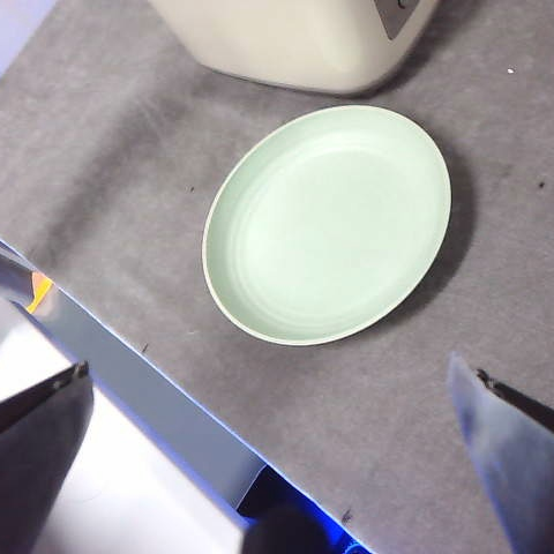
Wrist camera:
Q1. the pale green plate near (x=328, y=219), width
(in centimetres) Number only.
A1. 19.3

